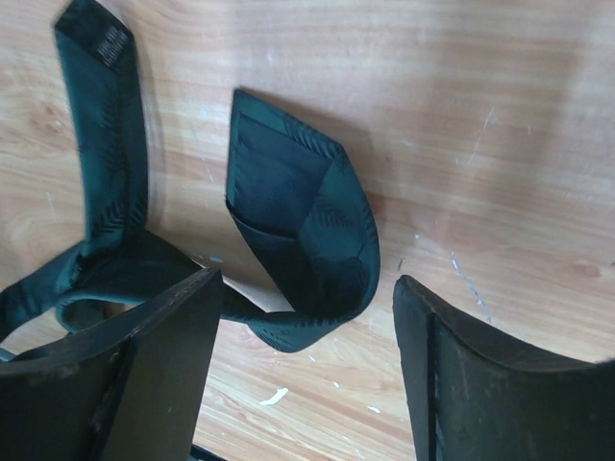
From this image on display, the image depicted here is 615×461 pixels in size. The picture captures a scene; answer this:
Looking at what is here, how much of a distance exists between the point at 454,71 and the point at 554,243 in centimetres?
7.3

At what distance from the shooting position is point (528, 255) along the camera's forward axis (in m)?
0.156

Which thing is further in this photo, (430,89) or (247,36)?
(247,36)

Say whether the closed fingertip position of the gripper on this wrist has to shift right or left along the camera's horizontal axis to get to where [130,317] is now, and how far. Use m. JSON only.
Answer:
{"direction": "left", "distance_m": 0.043}

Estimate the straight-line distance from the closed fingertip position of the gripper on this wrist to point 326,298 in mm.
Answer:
43

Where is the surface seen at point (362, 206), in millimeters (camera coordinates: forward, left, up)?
(165, -22, 9)

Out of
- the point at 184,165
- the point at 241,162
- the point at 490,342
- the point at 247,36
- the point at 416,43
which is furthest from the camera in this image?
the point at 184,165

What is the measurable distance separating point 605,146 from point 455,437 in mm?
107

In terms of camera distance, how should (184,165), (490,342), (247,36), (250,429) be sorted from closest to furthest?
(490,342)
(247,36)
(184,165)
(250,429)

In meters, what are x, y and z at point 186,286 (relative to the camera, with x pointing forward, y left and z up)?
(0.128, 0.037, -0.017)

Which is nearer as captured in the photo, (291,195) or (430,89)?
(430,89)

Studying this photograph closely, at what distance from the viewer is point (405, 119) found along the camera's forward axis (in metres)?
0.152

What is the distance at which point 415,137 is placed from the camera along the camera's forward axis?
0.504ft

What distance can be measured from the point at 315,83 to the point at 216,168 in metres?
0.069

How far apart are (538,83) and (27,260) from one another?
0.365 m

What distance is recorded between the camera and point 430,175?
0.158 m

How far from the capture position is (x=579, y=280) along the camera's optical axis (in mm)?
152

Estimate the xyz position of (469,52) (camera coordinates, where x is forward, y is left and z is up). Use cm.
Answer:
(13.3, -5.3, 5.9)

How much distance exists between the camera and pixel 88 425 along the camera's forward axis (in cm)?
6.7

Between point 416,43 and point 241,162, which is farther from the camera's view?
point 241,162

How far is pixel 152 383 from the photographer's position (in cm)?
9.1

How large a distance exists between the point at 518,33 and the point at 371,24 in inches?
1.88

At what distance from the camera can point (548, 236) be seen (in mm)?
149

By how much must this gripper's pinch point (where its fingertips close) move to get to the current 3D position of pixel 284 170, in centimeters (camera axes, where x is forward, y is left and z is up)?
(2.6, 0.9, 4.3)

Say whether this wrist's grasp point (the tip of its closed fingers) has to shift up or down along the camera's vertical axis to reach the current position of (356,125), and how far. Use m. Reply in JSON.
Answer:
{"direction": "up", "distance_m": 0.058}

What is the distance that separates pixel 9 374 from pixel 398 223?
0.468ft

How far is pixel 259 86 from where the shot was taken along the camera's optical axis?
0.562ft
